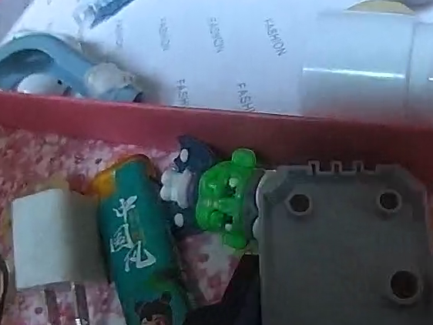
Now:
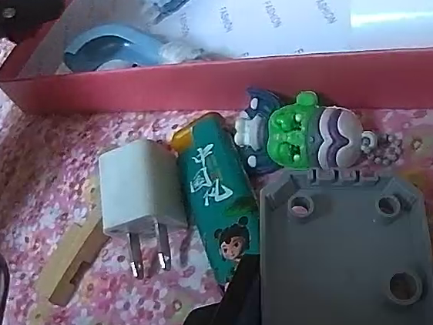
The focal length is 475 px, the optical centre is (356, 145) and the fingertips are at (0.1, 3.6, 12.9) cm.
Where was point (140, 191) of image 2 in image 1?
[55, 252]
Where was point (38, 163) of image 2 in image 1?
out of view
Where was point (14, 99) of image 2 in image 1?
out of view
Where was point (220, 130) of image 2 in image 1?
[146, 179]
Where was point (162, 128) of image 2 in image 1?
[85, 160]
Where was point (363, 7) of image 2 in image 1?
[320, 58]
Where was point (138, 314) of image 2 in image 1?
out of view
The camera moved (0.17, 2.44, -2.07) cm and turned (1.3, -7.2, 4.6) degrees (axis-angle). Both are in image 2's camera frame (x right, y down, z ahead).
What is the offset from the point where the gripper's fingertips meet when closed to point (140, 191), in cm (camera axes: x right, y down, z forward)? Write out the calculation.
Match in image 1: (55, 252)
Lens distortion: too large to triangulate
Estimated depth ≈ 14.4 cm
Right of the camera ≈ -7.1 cm
Down from the camera ≈ 1.5 cm
Offset = (right, down, depth) - fingertips = (-7.1, 1.5, 14.4) - (0.1, 3.6, 12.9) = (-7.2, -2.1, 1.5) cm
Is that point where the fingertips would close? no
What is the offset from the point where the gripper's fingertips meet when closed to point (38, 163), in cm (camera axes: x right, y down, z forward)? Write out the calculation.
Match in image 1: out of view, so can't triangulate
Estimated depth ≈ 20.6 cm
Right of the camera ≈ -16.4 cm
Down from the camera ≈ 1.0 cm
Offset = (right, down, depth) - fingertips = (-16.4, 1.0, 20.6) - (0.1, 3.6, 12.9) = (-16.5, -2.6, 7.7) cm
Is that point where the fingertips would close? no
